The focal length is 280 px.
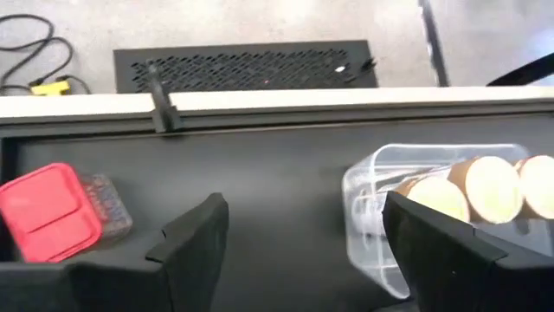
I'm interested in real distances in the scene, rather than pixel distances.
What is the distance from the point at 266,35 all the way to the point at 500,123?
3.207ft

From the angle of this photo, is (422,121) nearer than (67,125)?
No

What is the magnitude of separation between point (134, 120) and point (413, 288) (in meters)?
0.28

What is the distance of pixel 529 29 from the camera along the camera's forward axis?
1587 mm

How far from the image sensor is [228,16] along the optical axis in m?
1.16

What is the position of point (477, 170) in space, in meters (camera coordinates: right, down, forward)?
(0.172, 0.010, 0.241)

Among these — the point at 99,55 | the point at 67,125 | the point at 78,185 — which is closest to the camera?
the point at 78,185

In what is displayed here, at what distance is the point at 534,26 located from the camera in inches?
63.06

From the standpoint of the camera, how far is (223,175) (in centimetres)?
31.1

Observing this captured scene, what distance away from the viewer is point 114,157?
0.29 m

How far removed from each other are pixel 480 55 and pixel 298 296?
5.587 ft

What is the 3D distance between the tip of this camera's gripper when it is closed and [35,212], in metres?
0.20

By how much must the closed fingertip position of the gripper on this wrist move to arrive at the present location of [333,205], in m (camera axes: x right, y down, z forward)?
(0.054, 0.037, 0.224)

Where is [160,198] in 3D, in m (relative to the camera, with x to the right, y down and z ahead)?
(-0.125, 0.042, 0.292)

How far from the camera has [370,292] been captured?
0.32 metres

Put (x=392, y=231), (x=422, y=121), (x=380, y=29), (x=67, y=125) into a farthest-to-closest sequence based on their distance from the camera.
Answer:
(x=380, y=29), (x=422, y=121), (x=67, y=125), (x=392, y=231)

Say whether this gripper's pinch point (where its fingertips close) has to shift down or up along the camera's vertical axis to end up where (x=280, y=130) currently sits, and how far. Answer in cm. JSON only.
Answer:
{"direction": "up", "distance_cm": 5.2}

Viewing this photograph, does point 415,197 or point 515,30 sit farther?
point 515,30

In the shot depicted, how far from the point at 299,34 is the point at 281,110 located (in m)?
1.03

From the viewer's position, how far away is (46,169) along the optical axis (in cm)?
19.9

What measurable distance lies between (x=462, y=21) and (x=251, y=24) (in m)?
1.15

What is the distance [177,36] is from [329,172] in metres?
1.01

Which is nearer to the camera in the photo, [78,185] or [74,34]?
[78,185]

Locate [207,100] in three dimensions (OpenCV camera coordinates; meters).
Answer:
(-0.080, -0.064, 0.308)

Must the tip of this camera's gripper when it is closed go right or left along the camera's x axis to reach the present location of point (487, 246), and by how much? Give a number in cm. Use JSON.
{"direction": "right", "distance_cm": 3.8}

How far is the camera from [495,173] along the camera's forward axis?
243 mm

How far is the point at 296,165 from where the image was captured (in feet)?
1.09
